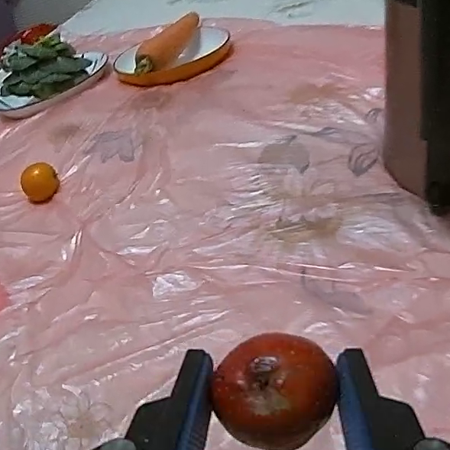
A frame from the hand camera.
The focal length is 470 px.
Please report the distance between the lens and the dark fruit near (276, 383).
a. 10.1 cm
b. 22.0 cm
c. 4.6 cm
a
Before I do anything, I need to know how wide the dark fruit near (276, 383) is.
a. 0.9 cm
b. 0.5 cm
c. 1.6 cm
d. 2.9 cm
d
